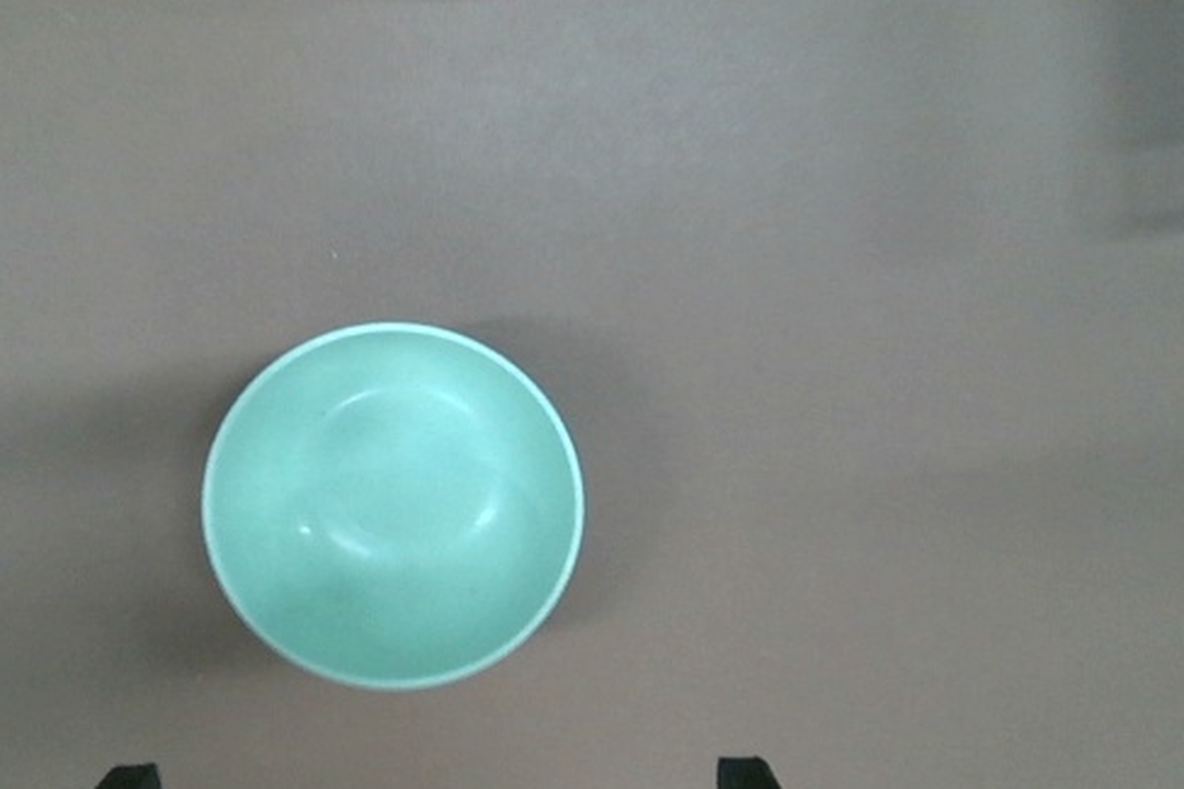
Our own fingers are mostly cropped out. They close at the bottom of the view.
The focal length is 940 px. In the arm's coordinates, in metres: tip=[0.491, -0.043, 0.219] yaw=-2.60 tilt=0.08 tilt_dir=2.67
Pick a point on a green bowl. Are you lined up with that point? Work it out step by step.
Green bowl: pixel (391, 498)
Where the gripper would land: (447, 492)
Offset right in the image ≈ -0.022 m
Offset up in the image ≈ -0.002 m
Image right, in the arm's axes = (cos(yaw), sin(yaw)) = (cos(-2.60), sin(-2.60)) = (-0.857, -0.516)
Image up, in the arm's axes = (-sin(yaw), cos(yaw)) = (0.516, -0.857)
Move = offset right × image right + offset up × image up = -0.022 × (-0.857, -0.516) + (-0.002) × (0.516, -0.857) = (0.018, 0.013) m
Goal = tip + move = (0.491, -0.043) + (0.018, 0.013) = (0.509, -0.030) m
Length of the move = √(0.018² + 0.013²) = 0.022 m
Lined up (within 0.02 m)? 0.022 ≥ 0.02, so no
